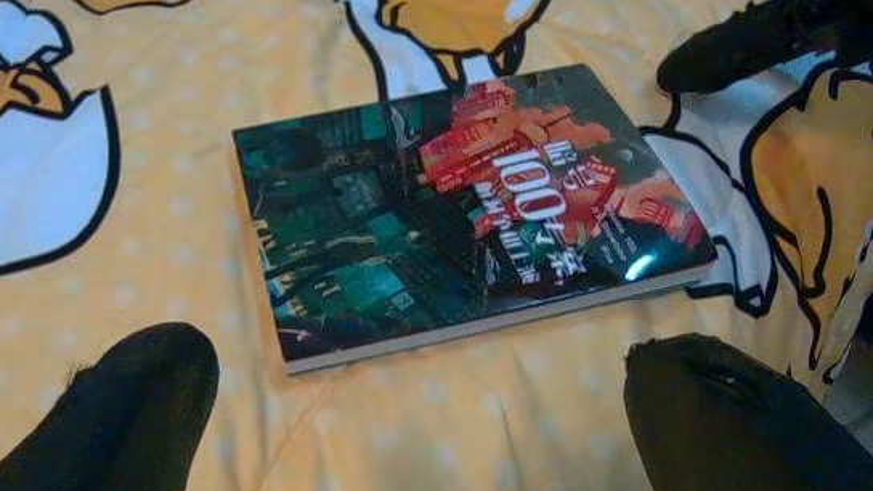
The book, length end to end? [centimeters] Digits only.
20.0
